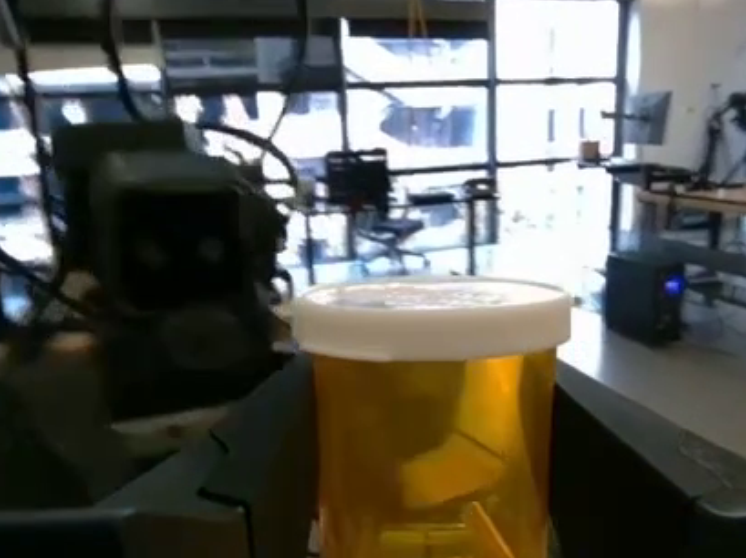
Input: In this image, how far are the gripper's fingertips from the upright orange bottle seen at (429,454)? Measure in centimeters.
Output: 2.8 centimeters
